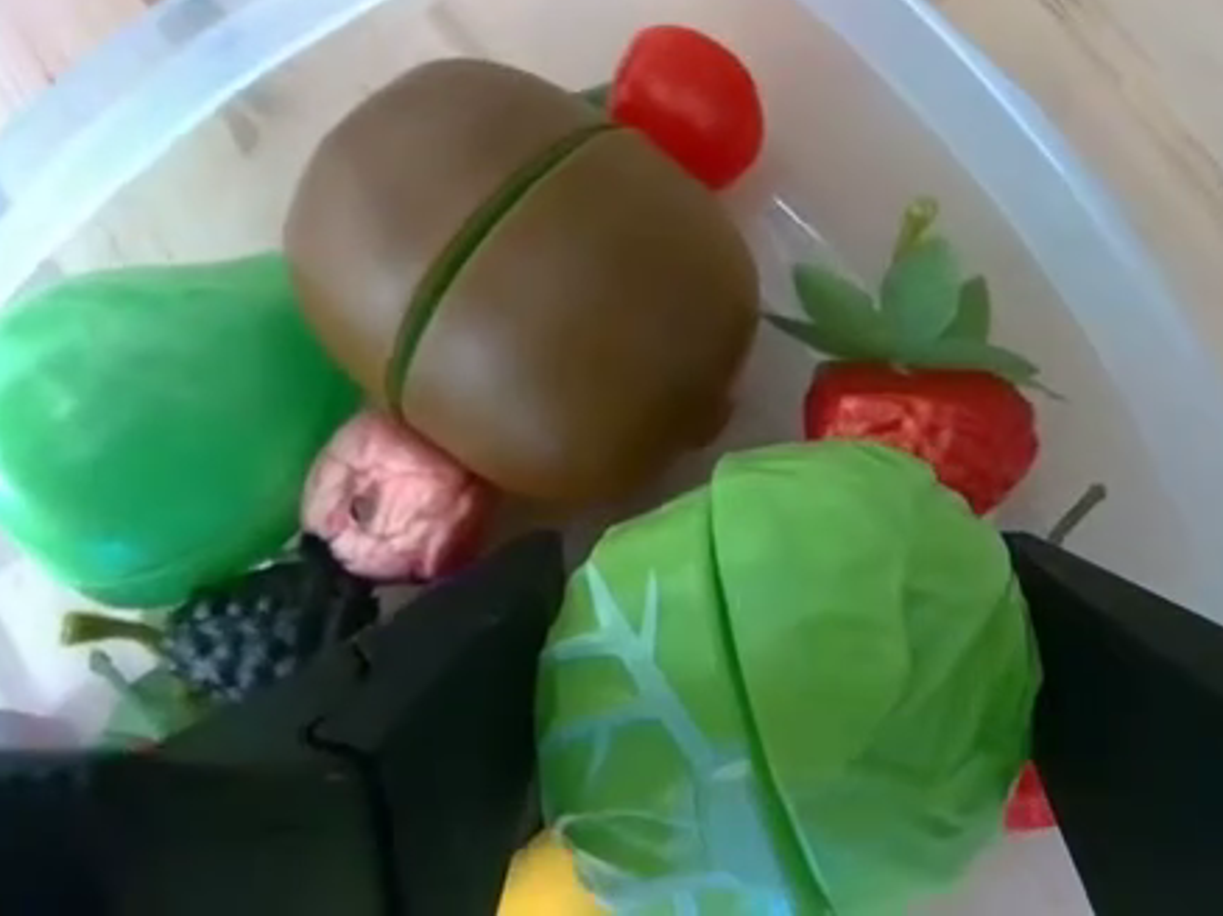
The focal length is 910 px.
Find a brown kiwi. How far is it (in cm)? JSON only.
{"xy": [523, 275], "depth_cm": 10.8}
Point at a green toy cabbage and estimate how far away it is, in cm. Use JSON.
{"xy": [788, 666], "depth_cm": 7.9}
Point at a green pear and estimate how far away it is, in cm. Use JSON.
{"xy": [121, 428], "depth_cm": 11.4}
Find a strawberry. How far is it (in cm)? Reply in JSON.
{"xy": [934, 414], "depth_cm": 12.0}
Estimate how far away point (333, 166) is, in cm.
11.5
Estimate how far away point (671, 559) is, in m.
0.08
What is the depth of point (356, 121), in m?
0.12
